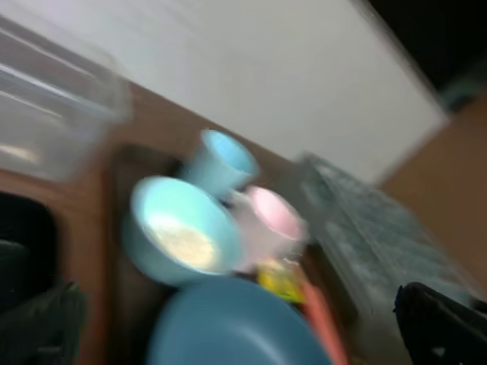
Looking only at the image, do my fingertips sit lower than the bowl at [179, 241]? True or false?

True

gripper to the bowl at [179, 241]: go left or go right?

left

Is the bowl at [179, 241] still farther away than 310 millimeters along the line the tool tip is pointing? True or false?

False

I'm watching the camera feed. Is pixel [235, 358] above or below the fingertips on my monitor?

Below

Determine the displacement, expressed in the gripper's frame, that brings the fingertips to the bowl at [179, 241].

70 millimeters to the left / 142 millimeters down / 222 millimeters forward

